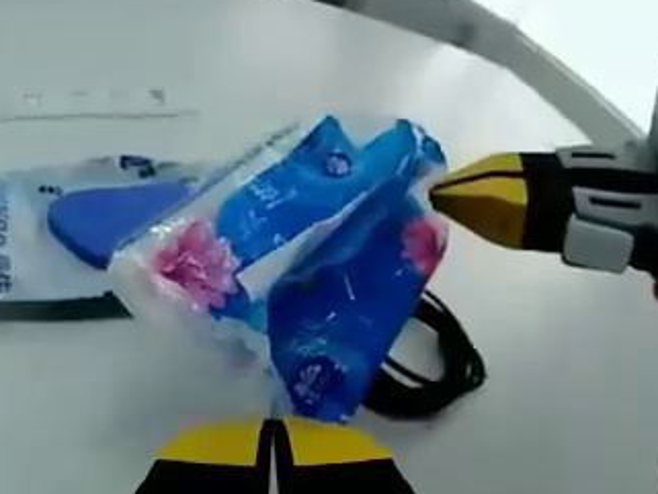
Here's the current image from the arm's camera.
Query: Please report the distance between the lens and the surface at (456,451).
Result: The z-distance from the camera to the surface at (456,451) is 25.6 cm.
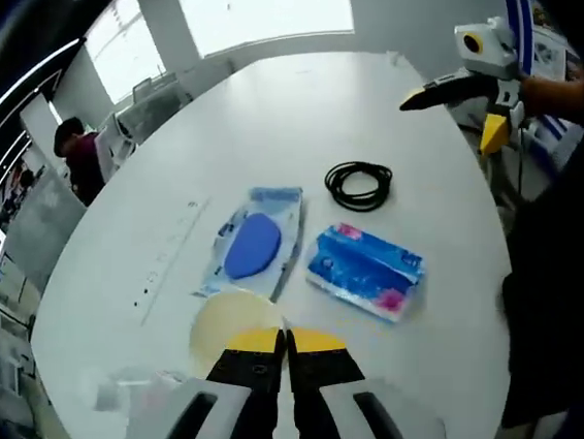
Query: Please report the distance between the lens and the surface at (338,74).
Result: The z-distance from the camera to the surface at (338,74) is 80.2 cm.
